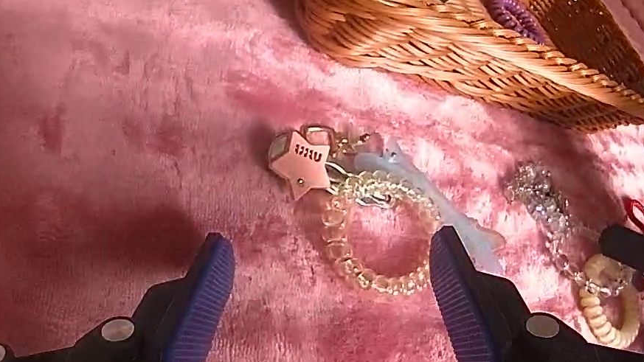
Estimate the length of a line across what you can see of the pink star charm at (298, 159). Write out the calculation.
Real size ~ 2.3 cm
Endpoints: (298, 132), (300, 197)
Apparent size = sqrt((300 - 298)**2 + (197 - 132)**2) = 65 px
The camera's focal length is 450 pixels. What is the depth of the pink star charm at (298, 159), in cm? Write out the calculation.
Distance from the camera = focal length * real size / apparent size = 450 * 2.3 / 65 = 15.9 cm
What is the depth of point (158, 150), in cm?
14.4
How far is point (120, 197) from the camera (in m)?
0.128
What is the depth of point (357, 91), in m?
0.212
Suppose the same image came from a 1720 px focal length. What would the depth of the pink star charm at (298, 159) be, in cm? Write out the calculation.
Distance from the camera = focal length * real size / apparent size = 1720 * 2.3 / 65 = 60.9 cm
